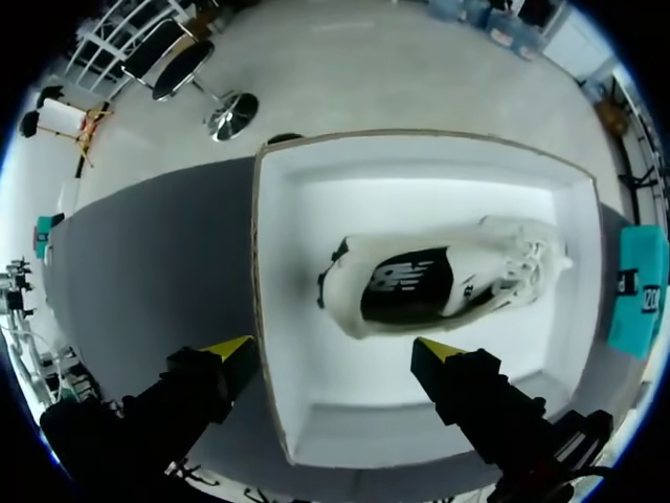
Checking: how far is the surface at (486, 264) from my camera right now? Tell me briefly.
I'd estimate 13.2 centimetres.
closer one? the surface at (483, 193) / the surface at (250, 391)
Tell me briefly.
The surface at (483, 193) sits closer.
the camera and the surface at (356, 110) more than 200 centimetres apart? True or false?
False
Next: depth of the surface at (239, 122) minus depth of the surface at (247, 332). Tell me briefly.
by 81.4 centimetres
